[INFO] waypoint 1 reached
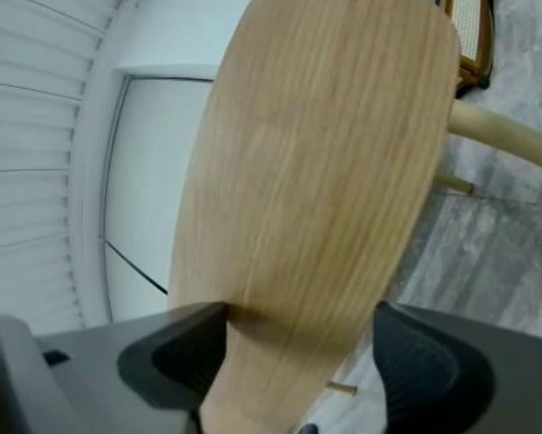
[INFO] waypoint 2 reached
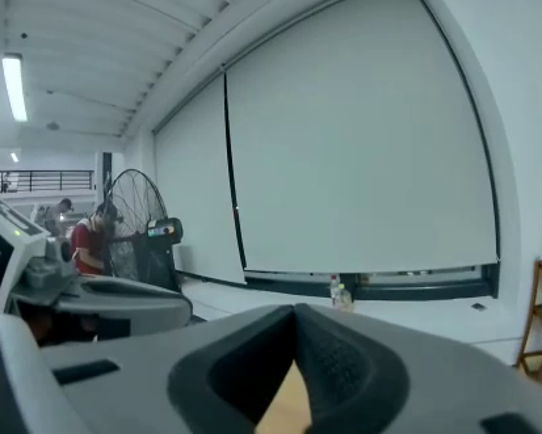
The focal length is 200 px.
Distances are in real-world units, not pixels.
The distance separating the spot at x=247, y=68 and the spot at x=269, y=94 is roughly 0.44 m.
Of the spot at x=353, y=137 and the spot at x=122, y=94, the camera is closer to the spot at x=353, y=137.
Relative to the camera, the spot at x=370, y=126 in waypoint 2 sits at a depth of 1.01 m.
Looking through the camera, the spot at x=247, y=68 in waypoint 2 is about 1.55 m away.
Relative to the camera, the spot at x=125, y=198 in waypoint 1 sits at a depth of 1.74 m.
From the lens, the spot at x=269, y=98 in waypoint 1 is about 0.07 m away.
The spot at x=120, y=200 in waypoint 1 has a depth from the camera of 1.78 m.
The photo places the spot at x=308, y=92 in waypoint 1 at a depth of 0.07 m.
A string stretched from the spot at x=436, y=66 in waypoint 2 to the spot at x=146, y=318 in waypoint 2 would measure 1.48 m.
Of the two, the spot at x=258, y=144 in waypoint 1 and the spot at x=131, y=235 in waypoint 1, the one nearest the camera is the spot at x=258, y=144 in waypoint 1.
